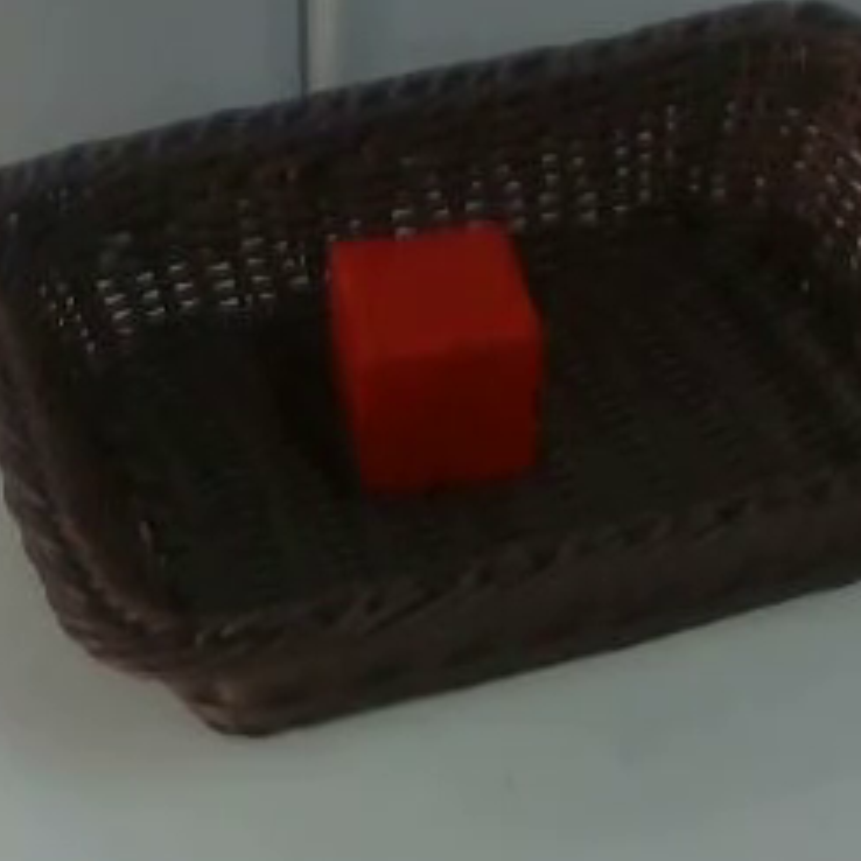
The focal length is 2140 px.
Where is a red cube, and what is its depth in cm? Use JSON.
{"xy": [439, 337], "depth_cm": 56.2}
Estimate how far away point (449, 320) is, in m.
0.567
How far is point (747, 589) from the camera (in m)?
0.576
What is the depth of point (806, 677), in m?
0.582
